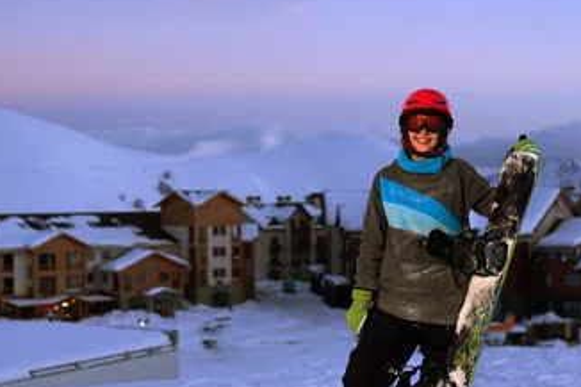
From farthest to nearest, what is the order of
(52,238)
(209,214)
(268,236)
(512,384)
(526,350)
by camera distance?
(268,236), (209,214), (52,238), (526,350), (512,384)

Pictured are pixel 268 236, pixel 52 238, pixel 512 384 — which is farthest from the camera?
pixel 268 236

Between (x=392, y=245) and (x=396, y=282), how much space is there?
259 millimetres

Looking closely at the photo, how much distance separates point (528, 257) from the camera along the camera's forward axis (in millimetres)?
47029

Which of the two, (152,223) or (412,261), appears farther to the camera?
(152,223)

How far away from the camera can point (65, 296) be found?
43.7 meters

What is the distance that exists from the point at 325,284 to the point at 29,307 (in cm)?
1748

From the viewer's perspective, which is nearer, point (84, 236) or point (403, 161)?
point (403, 161)

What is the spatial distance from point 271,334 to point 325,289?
13030 mm

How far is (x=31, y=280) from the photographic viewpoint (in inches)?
1695

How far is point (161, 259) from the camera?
47.4 m

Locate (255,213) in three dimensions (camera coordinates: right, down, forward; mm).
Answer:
(-2256, 1277, 61926)

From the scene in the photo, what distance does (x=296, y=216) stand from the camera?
6253 cm

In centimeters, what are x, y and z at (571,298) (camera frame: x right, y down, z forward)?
(1343, 506, 4643)

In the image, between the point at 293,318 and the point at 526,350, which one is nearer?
the point at 526,350

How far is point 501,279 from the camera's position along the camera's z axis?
19.8 feet

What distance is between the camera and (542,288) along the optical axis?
4721 centimetres

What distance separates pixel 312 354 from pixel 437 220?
24.9m

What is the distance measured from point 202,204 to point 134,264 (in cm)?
624

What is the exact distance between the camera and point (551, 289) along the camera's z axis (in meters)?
46.9

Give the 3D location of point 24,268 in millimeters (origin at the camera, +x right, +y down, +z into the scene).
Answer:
(-12167, 3409, 43035)

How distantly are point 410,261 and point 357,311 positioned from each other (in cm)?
49

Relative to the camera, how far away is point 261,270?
62.2 meters
